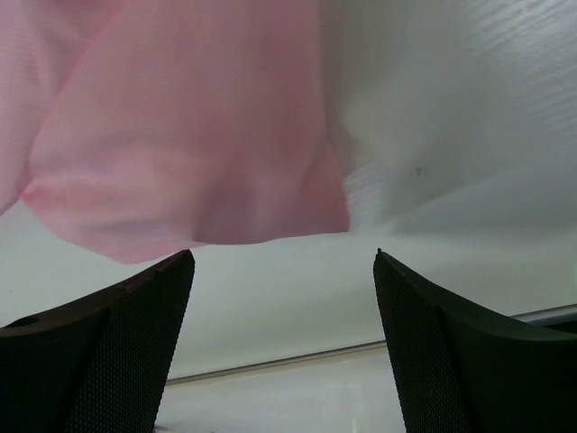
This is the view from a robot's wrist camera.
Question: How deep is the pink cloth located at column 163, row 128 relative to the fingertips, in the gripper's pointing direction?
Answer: 29 millimeters or so.

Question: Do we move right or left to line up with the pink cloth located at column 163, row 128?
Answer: That's left.

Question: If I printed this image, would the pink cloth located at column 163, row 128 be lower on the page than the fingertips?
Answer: No.

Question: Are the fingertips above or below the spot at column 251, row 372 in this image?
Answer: In the image, the fingertips are above the spot at column 251, row 372.

